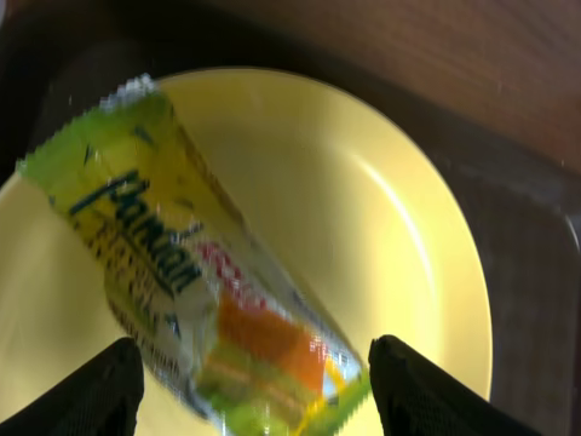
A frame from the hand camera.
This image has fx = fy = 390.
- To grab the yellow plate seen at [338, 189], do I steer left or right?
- That's right.
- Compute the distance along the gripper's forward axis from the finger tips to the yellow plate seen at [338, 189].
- About 7.4 cm, forward only.
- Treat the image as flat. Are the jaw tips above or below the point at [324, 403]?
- In the image, the jaw tips are above the point at [324, 403].
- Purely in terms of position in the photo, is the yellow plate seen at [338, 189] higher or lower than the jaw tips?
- The yellow plate seen at [338, 189] is higher in the photo.
